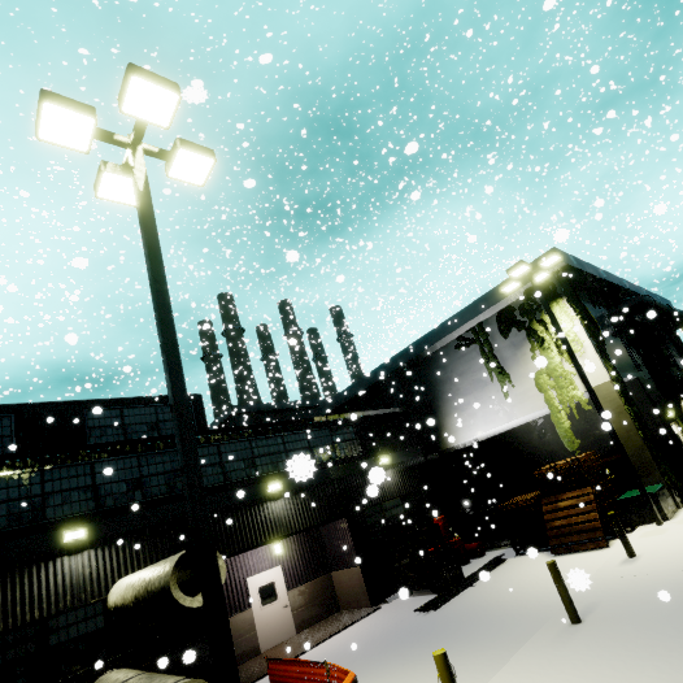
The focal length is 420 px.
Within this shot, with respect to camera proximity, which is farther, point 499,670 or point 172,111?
point 499,670

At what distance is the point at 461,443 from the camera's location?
854 inches

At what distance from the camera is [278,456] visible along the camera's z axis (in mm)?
16496

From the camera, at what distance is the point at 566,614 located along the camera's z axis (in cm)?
835

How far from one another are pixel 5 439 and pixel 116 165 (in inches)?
470

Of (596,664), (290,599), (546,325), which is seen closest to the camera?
(596,664)

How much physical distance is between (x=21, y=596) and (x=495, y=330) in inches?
752

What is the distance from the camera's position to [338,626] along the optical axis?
14361 millimetres

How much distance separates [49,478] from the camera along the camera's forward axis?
12060 mm

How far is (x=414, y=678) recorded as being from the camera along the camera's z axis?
8332 millimetres

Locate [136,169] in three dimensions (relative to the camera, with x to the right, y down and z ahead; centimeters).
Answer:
(-311, -262, 674)

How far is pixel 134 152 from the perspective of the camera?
22.6ft

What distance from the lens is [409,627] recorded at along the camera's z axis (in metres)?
11.7

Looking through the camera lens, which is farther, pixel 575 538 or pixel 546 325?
pixel 546 325

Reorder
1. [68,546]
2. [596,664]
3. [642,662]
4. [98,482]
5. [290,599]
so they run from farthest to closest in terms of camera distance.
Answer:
[290,599] > [98,482] > [68,546] > [596,664] > [642,662]

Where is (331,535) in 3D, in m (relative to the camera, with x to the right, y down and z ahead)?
(-0.37, 8.30, 17.35)

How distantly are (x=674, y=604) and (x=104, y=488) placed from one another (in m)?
14.3

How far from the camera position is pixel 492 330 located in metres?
19.8

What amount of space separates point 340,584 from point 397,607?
125 inches

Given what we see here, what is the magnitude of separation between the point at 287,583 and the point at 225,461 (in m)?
5.65

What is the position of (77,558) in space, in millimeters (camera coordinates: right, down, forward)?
(-7049, 5879, 11369)

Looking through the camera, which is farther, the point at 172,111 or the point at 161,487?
the point at 161,487

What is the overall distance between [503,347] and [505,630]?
12.7 metres
